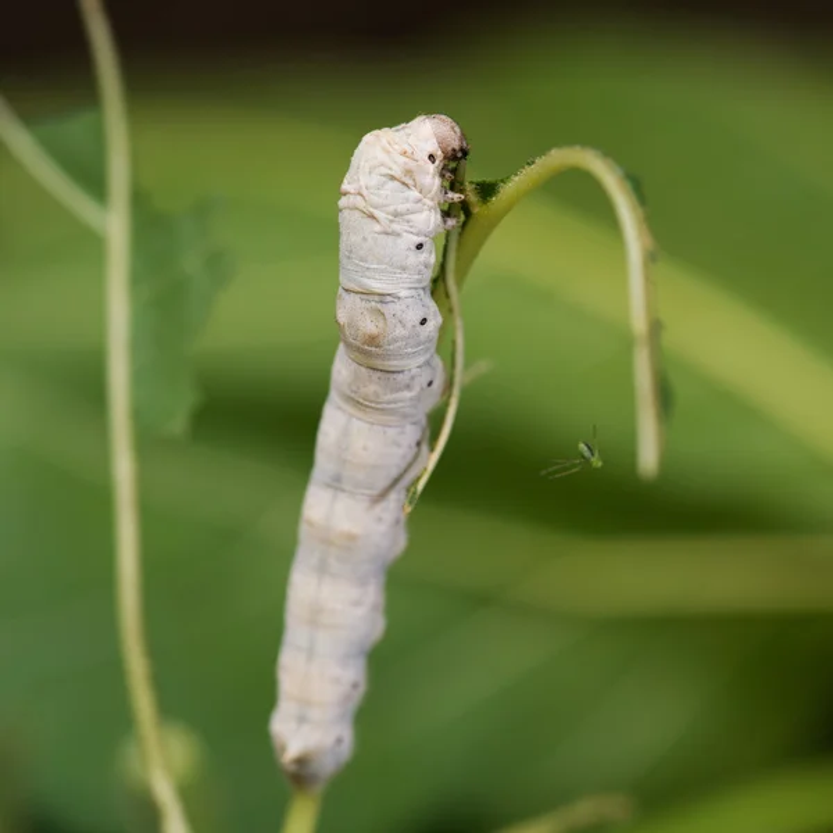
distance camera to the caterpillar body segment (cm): 17.8
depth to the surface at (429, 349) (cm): 17.1
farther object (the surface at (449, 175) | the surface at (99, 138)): surface at (99, 138)
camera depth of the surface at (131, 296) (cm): 21.8
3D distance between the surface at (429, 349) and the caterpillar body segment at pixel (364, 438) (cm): 1.2
